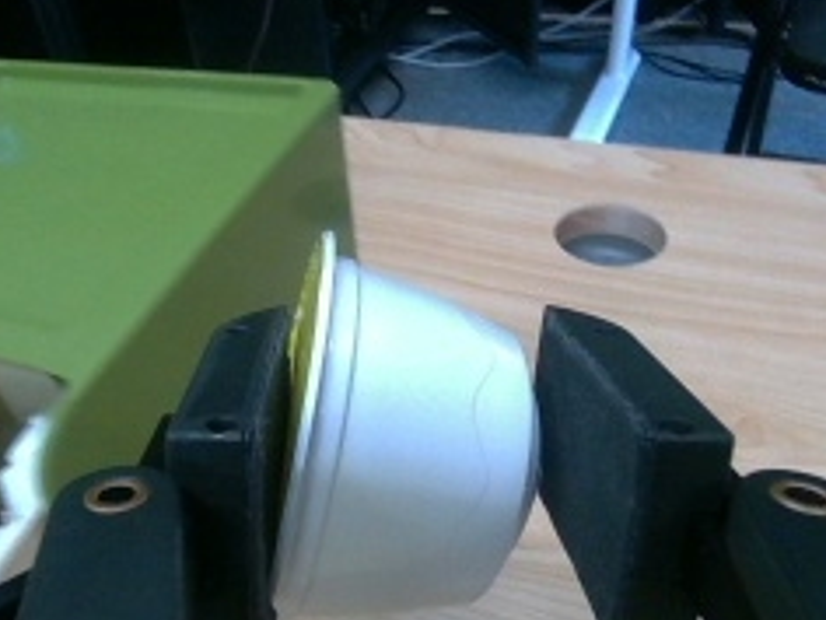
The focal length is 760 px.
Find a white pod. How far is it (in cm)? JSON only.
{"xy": [404, 436], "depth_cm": 7.9}
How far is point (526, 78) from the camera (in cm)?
182.7
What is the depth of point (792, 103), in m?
1.599
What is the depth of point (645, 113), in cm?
163.3
